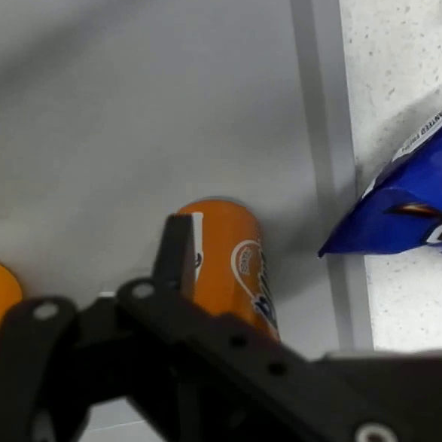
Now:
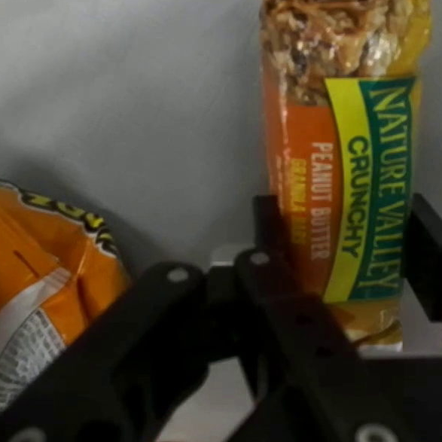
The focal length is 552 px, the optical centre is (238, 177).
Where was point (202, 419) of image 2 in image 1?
out of view
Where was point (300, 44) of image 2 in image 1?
out of view
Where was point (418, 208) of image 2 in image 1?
on the gripper
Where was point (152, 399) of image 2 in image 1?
on the gripper
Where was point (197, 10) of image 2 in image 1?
out of view
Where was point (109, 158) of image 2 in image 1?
out of view
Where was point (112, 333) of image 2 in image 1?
on the gripper
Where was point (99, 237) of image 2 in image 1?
out of view
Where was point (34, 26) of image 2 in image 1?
out of view
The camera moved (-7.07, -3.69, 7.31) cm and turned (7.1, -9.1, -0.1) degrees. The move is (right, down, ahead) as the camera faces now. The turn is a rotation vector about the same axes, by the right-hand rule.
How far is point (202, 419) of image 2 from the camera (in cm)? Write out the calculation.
Match in image 1: out of view, so can't triangulate
Estimated depth: about 24.7 cm
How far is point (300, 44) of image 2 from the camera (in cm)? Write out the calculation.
Match in image 1: out of view, so can't triangulate
Estimated depth: about 13.6 cm
